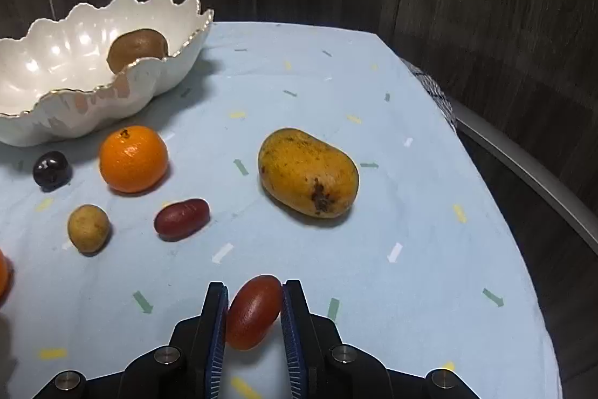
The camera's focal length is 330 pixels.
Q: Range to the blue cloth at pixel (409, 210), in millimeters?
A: 195 mm from the camera.
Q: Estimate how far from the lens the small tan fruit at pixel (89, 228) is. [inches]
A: 6.7 in.
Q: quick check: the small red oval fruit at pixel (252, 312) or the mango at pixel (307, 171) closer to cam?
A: It looks like the small red oval fruit is nearer.
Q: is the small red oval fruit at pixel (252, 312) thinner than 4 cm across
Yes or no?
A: yes
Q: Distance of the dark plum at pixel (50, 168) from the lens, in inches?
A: About 8.2 in from the camera.
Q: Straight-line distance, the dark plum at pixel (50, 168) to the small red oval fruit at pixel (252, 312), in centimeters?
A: I get 18.6 cm.
